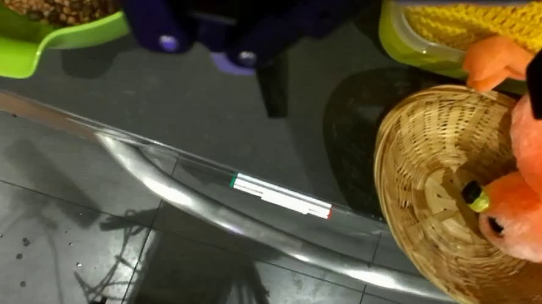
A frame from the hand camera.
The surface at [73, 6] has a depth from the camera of 0.458 metres.
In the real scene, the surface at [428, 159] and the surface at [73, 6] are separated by 0.396 metres, point to point.
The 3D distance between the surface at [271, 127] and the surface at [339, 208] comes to 0.117 metres.
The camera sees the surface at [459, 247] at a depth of 0.481 metres.
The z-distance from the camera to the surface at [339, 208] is 0.490 metres.
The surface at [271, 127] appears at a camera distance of 0.494 metres.
